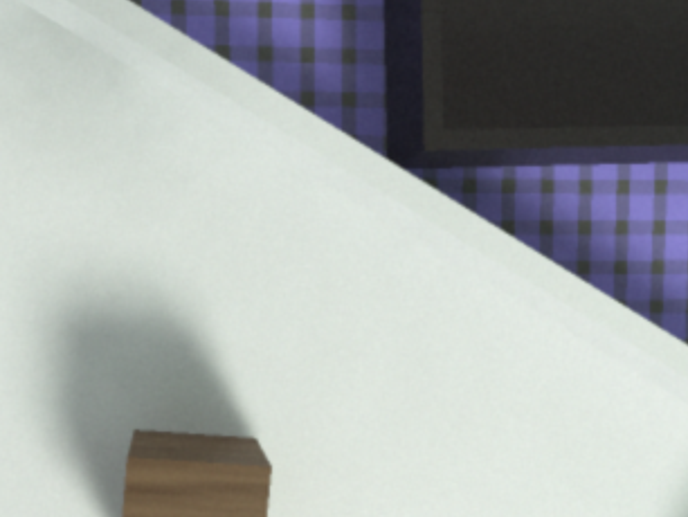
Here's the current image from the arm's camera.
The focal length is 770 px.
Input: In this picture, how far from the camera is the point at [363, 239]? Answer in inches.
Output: 9.2 in from the camera.
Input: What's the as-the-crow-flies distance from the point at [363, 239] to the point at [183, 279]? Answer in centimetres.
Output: Roughly 5.5 cm.
